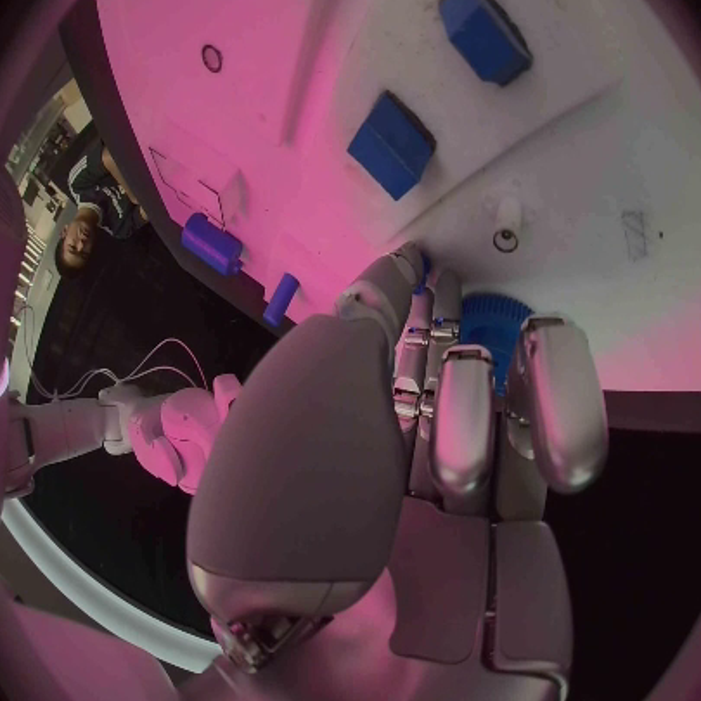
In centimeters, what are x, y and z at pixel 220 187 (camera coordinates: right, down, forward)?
(-8.3, -8.2, 12.3)

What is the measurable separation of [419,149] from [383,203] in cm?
3.5

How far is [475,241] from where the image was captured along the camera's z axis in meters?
0.09

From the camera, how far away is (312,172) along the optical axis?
0.324 ft

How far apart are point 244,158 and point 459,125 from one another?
121 mm

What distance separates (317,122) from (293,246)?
3.77 inches

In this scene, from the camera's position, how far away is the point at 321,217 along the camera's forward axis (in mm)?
133

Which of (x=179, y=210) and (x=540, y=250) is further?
(x=179, y=210)

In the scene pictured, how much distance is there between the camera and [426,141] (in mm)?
62

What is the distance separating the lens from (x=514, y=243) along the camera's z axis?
0.218 ft

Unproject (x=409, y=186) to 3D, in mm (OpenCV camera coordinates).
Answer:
(17, -40, 63)

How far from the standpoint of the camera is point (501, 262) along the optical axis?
94 mm

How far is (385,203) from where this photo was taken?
0.09 metres

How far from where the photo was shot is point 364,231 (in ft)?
0.38

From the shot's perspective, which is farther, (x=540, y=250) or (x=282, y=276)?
(x=282, y=276)

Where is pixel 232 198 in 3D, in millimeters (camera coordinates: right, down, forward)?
(-84, -86, 142)

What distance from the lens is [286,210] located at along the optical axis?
14.3cm

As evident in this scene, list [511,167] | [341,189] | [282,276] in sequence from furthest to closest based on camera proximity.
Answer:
1. [282,276]
2. [341,189]
3. [511,167]

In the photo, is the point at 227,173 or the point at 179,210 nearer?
the point at 227,173

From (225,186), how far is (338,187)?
0.266ft

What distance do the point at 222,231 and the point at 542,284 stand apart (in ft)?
0.84

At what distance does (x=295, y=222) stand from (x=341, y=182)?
65 millimetres

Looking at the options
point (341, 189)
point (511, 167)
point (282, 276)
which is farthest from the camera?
point (282, 276)
